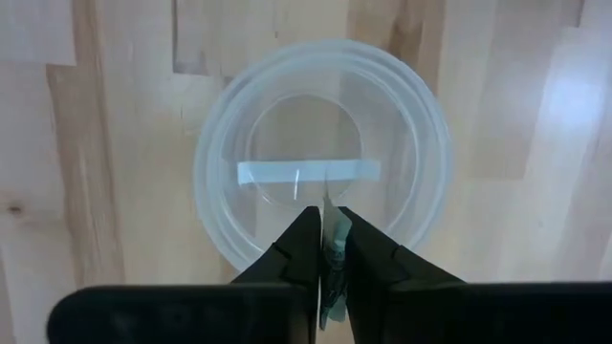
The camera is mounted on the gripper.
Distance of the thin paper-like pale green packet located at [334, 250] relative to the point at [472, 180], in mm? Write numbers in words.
one hundred forty-nine millimetres
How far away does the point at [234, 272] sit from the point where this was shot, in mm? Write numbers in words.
one hundred eighty-five millimetres
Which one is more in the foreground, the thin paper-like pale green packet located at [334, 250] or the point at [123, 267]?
the thin paper-like pale green packet located at [334, 250]
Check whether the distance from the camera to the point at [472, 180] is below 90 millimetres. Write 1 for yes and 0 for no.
0
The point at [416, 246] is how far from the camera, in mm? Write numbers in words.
one hundred ninety-nine millimetres
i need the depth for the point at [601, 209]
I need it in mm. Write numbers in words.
two hundred twenty-one millimetres
